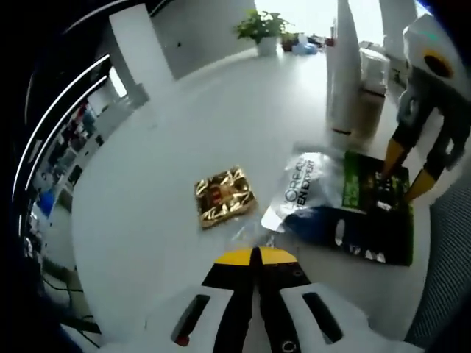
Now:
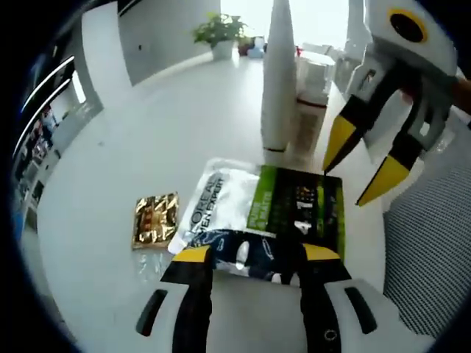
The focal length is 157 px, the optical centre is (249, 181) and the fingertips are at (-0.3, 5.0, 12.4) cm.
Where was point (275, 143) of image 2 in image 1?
[345, 125]
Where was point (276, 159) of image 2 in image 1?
[341, 140]
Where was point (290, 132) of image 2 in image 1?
[355, 118]
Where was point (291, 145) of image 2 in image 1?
[354, 129]
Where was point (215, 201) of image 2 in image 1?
[310, 180]
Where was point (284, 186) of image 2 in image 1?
[366, 171]
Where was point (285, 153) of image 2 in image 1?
[349, 136]
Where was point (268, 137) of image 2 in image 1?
[339, 119]
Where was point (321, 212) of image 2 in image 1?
[396, 196]
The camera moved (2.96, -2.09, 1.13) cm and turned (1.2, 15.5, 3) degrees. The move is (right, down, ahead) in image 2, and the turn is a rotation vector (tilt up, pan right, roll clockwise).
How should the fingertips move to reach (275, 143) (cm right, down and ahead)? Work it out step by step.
In image 1: (345, 125)
Lens distortion: too large to triangulate
Depth ~ 14.2 cm
Right of the camera ~ 2.4 cm
Down from the camera ~ -3.6 cm
Offset = (right, down, depth) - fingertips = (2.4, -3.6, 14.2) - (-0.3, 5.0, 12.4) = (2.7, -8.6, 1.8) cm
Would closing now pinch that exact spot? no
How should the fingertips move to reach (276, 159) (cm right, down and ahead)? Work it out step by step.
In image 1: (341, 140)
Lens distortion: too large to triangulate
Depth ~ 16.1 cm
Right of the camera = (x - centre x) * depth / focal length = (276 - 249) * 16.1 / 157 = 2.8 cm
Down from the camera = (y - centre y) * depth / focal length = (159 - 181) * 16.1 / 157 = -2.3 cm
Offset = (right, down, depth) - fingertips = (2.8, -2.3, 16.1) - (-0.3, 5.0, 12.4) = (3.1, -7.3, 3.7) cm
Would closing now pinch that exact spot? no
